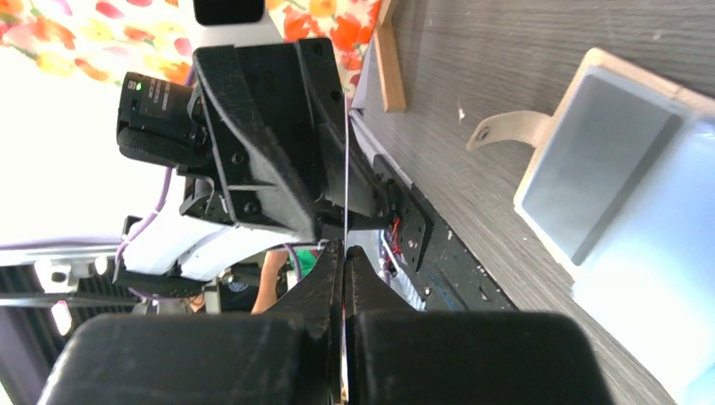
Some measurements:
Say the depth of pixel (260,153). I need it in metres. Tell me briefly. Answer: Around 0.175 meters.
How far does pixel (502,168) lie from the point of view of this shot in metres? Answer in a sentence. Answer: It's about 0.266 meters away.
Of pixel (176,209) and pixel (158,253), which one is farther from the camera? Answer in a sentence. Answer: That's pixel (158,253).
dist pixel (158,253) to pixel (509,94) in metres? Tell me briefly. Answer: 0.415 meters or so.
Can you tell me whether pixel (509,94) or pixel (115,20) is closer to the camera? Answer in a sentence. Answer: That's pixel (509,94).
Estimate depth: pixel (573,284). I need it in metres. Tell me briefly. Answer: Roughly 0.199 meters from the viewpoint.
